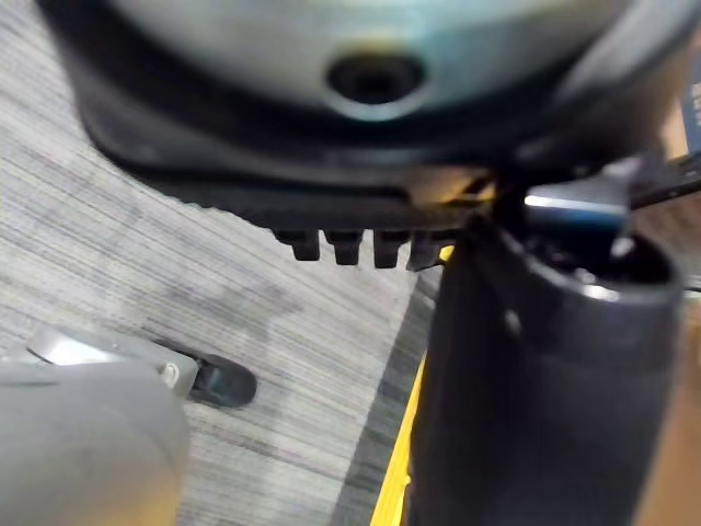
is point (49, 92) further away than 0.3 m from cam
yes
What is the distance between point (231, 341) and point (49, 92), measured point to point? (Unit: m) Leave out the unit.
0.488
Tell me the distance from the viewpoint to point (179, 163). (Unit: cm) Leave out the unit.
5.2
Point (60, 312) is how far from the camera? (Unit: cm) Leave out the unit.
49.4
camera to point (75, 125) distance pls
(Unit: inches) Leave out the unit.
20.4
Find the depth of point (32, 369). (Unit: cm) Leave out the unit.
13.0
